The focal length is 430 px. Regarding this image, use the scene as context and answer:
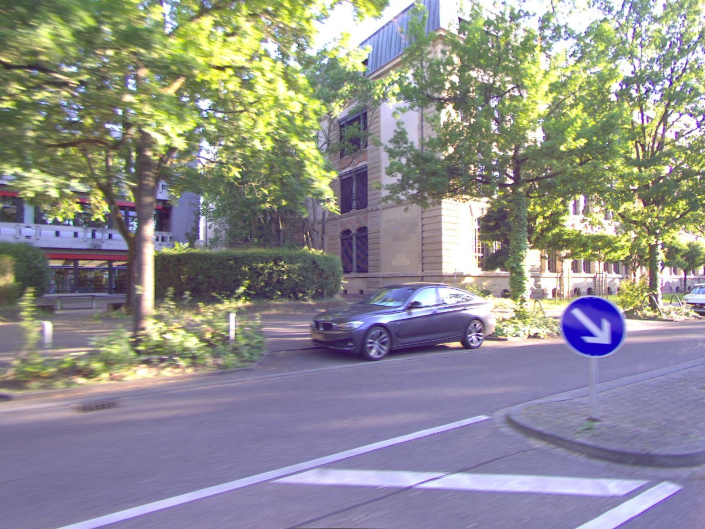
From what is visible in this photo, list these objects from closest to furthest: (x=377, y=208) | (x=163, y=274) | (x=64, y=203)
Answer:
1. (x=163, y=274)
2. (x=64, y=203)
3. (x=377, y=208)

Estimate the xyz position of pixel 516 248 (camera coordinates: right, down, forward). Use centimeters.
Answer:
(517, -47, 1387)

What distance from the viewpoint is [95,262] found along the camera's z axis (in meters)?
34.0

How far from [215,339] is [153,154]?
337 cm

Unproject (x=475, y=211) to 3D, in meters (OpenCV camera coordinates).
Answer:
(8.29, -3.43, 29.60)

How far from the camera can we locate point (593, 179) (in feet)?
45.5

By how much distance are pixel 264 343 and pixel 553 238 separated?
22.2 meters

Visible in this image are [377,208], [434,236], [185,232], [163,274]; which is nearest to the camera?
[163,274]

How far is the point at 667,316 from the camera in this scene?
59.0ft

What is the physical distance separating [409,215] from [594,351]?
84.8 ft

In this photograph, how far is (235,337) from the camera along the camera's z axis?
8046mm

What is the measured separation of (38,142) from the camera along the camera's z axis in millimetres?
6898

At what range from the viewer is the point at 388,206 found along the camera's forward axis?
31698mm

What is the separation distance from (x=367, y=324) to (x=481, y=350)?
8.80 ft

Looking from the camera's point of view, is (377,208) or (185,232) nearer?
(377,208)

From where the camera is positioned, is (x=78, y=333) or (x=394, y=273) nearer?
(x=78, y=333)

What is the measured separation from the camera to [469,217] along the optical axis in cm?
2922

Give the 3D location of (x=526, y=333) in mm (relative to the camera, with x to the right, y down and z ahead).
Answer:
(4807, 1845, 12128)

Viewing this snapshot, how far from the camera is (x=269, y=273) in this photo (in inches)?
702

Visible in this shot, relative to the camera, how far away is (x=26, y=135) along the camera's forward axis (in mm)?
6769

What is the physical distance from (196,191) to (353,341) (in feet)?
13.8

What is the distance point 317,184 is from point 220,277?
10.5 metres

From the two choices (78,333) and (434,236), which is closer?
(78,333)
